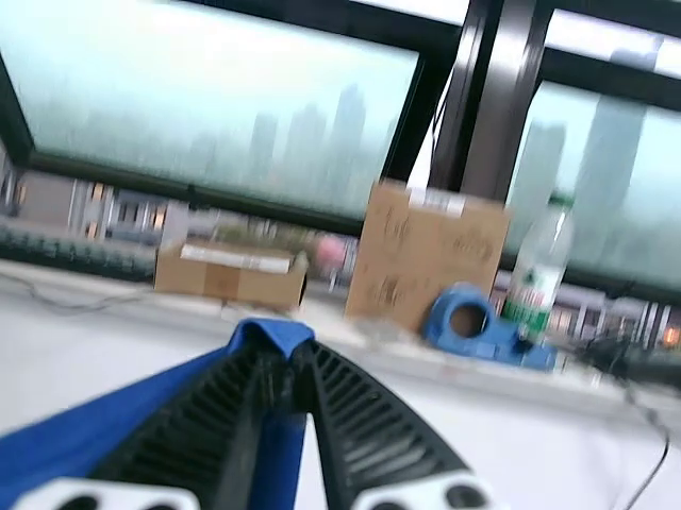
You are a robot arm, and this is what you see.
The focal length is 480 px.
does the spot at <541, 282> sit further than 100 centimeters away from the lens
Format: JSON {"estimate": false}
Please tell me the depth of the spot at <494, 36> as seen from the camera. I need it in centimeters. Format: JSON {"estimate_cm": 71.2}
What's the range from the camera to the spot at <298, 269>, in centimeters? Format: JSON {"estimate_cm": 66.8}
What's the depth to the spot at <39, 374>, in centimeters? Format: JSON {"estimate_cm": 63.3}
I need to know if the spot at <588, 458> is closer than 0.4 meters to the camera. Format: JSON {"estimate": false}
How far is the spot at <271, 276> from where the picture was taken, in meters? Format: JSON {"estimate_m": 0.655}
